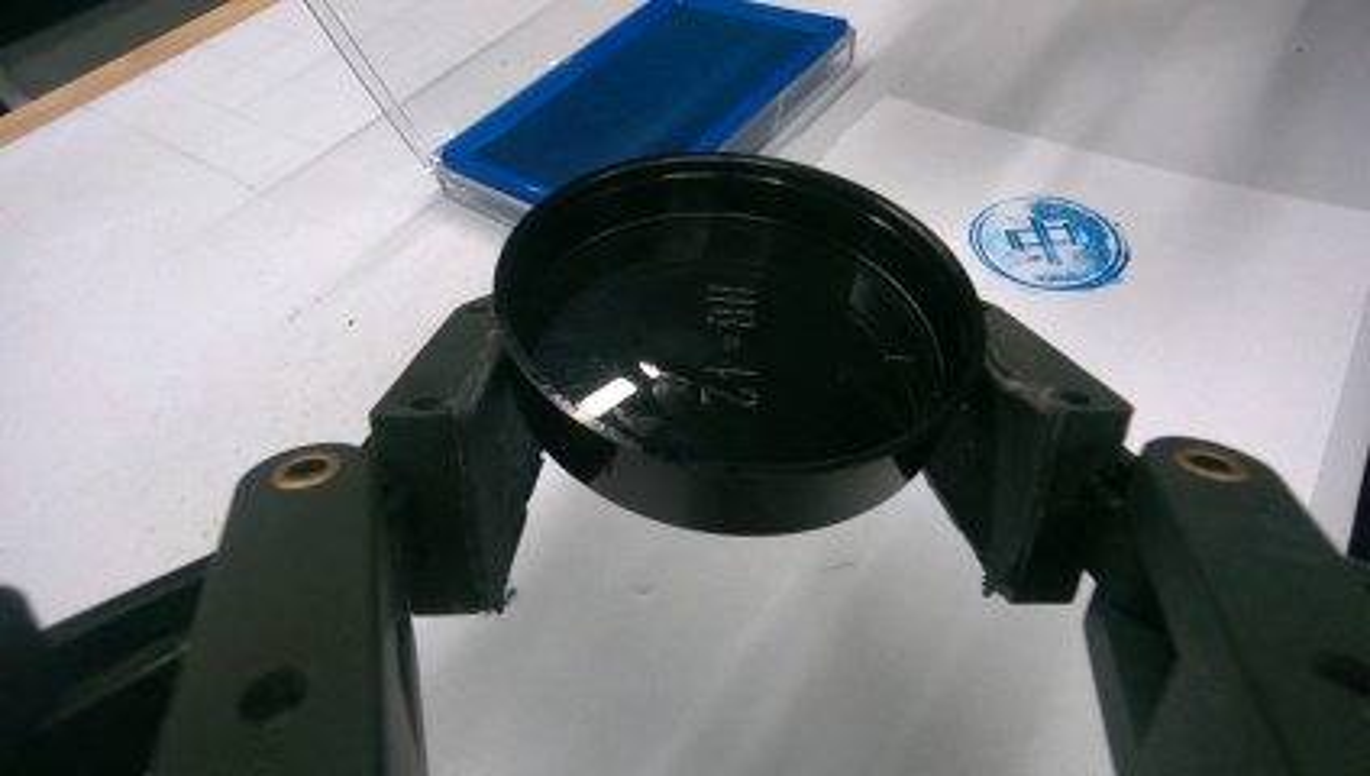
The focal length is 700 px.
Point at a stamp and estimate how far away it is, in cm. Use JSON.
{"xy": [1045, 240], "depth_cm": 19.8}
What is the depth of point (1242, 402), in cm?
15.9
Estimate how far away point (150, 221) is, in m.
0.268
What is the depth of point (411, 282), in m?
0.225
